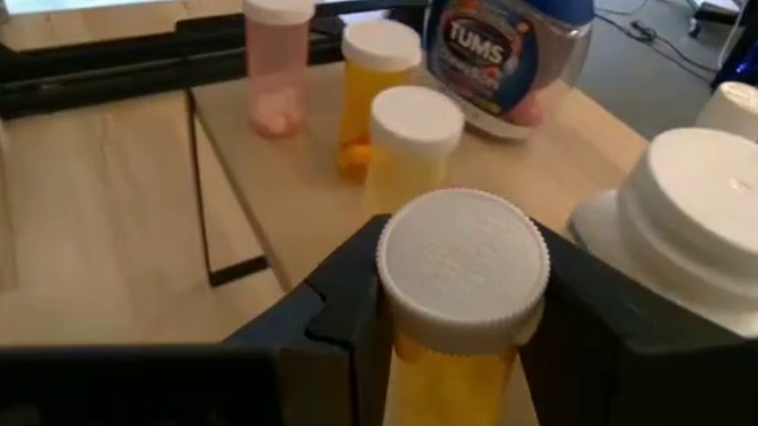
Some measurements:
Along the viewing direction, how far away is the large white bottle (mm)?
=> 101
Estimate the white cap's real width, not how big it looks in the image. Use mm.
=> 26
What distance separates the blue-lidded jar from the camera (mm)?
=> 204
